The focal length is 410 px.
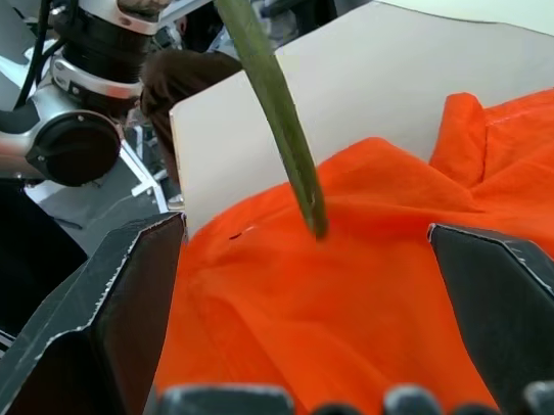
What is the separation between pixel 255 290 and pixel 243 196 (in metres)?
0.143

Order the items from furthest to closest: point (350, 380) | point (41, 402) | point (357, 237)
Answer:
point (357, 237), point (350, 380), point (41, 402)

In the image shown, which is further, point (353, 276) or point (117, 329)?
point (353, 276)

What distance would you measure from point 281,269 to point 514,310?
0.695ft

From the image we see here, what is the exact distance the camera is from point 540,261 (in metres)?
0.070

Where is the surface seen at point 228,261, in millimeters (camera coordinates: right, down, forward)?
(-37, 41, 310)

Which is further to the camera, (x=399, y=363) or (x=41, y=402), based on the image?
(x=399, y=363)

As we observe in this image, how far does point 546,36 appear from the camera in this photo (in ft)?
1.262

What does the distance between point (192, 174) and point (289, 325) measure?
0.929ft

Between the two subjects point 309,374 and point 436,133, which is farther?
point 436,133

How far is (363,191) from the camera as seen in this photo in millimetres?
309

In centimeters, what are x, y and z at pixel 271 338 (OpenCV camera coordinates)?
(-0.3, 7.5, 23.2)

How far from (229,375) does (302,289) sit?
6.7 centimetres

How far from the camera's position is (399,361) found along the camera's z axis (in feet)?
0.646

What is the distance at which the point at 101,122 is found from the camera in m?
0.300

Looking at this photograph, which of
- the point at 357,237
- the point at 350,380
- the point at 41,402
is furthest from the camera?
the point at 357,237

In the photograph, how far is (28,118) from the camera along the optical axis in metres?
0.286

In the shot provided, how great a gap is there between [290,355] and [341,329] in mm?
31

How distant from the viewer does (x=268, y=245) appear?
0.988 ft

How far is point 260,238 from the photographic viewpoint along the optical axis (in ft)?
1.022

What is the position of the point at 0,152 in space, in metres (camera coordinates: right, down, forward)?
(-0.196, -0.039, 0.282)

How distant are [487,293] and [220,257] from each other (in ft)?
0.838

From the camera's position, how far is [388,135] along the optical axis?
14.50 inches
